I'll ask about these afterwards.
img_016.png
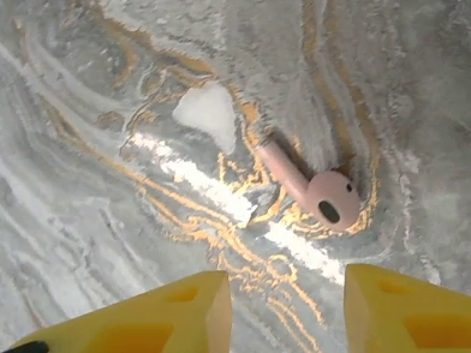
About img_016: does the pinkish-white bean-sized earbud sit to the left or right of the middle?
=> right
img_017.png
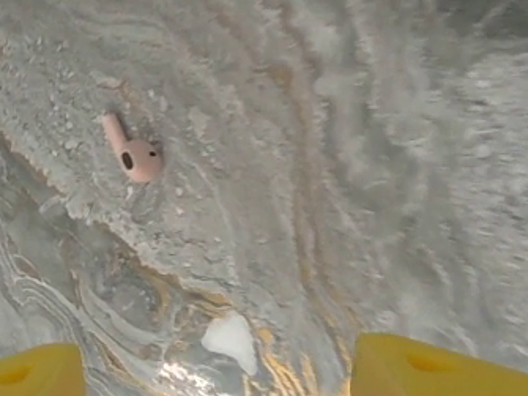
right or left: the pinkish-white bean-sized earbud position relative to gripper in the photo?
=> left
